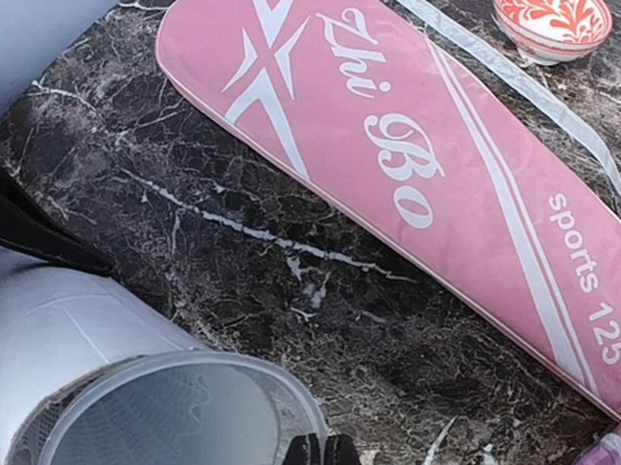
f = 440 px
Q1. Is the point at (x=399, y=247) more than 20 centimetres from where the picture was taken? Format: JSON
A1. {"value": true}

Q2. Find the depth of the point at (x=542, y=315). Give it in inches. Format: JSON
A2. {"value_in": 10.4}

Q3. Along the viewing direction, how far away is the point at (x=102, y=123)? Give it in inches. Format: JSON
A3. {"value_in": 16.4}

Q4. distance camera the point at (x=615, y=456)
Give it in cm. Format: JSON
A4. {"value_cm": 20.1}

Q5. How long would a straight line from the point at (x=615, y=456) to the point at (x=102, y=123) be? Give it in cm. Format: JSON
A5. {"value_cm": 52.4}

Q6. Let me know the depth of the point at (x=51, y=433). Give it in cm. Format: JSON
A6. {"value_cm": 6.8}

